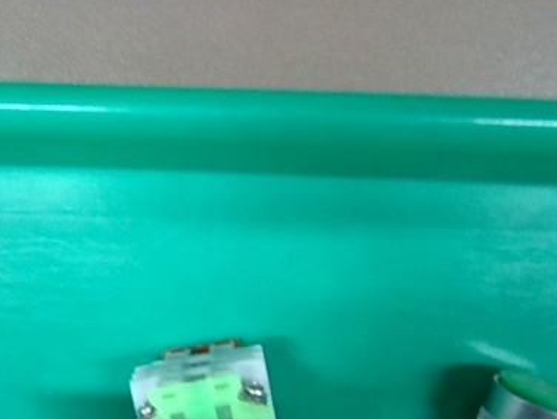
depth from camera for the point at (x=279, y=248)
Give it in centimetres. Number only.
16.7
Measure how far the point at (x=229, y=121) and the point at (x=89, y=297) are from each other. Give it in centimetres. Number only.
6.9
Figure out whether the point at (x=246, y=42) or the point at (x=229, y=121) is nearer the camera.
point at (x=229, y=121)
